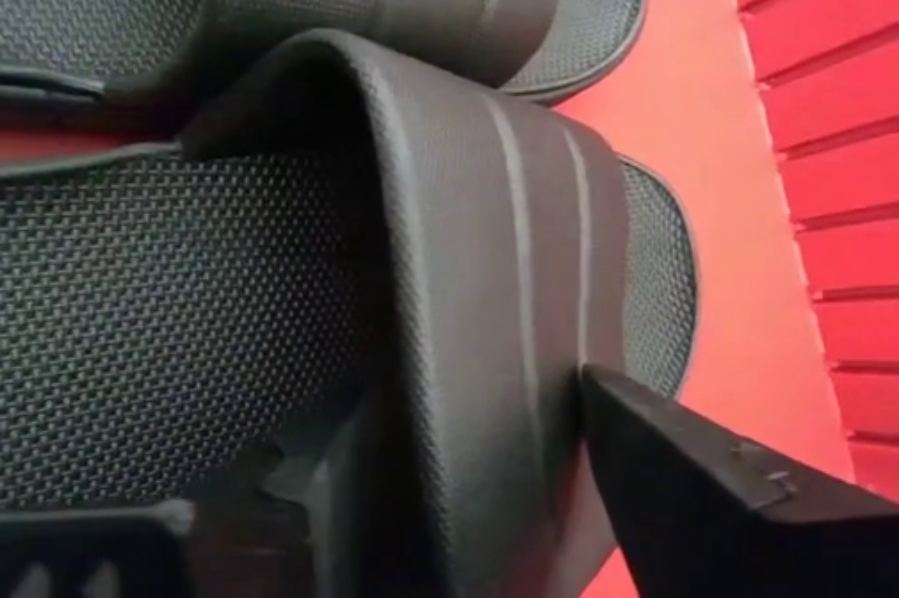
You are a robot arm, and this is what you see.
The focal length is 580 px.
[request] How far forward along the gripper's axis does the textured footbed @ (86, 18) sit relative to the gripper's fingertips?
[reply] 1.1 centimeters
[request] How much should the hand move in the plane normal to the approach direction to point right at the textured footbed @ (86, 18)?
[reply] 6.9 centimeters left / 6.5 centimeters up
